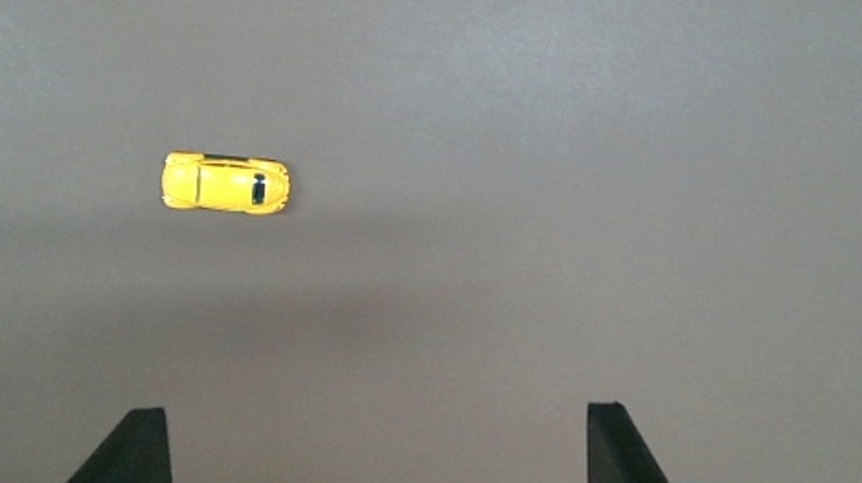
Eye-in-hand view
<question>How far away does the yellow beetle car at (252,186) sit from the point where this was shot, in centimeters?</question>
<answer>57.8 cm</answer>
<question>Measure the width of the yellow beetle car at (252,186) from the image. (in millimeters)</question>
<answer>44 mm</answer>
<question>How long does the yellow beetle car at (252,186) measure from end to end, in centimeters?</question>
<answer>10.3 cm</answer>
